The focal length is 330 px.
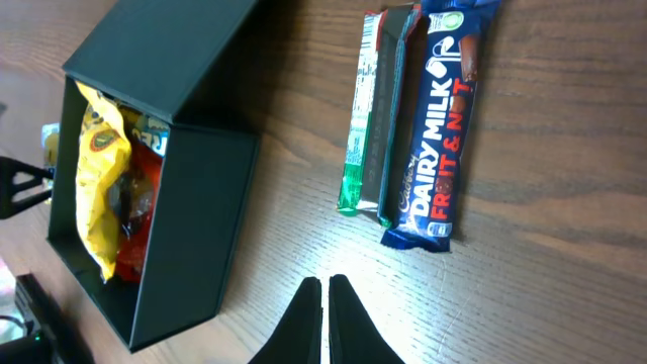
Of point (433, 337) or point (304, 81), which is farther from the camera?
point (304, 81)

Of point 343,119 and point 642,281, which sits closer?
point 642,281

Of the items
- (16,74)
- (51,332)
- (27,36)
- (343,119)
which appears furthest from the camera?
(16,74)

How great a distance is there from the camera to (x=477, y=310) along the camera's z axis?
0.596 feet

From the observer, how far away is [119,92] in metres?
0.247

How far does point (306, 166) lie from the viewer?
0.815 ft

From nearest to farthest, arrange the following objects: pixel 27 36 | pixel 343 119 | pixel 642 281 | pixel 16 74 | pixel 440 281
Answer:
1. pixel 642 281
2. pixel 440 281
3. pixel 343 119
4. pixel 27 36
5. pixel 16 74

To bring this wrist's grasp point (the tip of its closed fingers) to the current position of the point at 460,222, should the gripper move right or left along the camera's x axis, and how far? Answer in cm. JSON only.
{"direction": "right", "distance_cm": 8.0}

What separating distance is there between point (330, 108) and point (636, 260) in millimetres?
183

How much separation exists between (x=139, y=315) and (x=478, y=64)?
0.280 m

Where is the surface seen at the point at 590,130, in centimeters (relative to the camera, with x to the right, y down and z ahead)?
(12.7, -2.3, 15.3)

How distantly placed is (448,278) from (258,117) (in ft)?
0.618

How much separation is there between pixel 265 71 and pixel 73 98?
0.204 meters

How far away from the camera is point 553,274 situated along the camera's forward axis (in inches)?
6.36

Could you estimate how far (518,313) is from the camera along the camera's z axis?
170 mm

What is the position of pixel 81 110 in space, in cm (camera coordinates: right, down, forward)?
(-24.0, -7.0, 32.6)

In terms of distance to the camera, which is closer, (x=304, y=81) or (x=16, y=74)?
(x=304, y=81)

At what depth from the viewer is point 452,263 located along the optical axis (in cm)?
18.9

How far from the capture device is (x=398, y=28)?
0.600 feet

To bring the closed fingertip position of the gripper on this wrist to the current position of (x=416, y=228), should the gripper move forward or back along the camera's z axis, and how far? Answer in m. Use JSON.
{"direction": "forward", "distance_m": 0.088}

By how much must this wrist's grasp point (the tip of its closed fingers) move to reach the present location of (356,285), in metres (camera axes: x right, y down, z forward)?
(0.025, 0.038, 0.131)

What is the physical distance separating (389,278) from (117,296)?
246 mm

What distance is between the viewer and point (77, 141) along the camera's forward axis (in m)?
0.328

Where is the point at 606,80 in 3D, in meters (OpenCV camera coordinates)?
(0.131, -0.046, 0.149)

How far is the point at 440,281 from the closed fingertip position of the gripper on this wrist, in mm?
124

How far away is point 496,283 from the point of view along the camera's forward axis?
176 mm

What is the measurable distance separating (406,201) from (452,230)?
1.27 inches
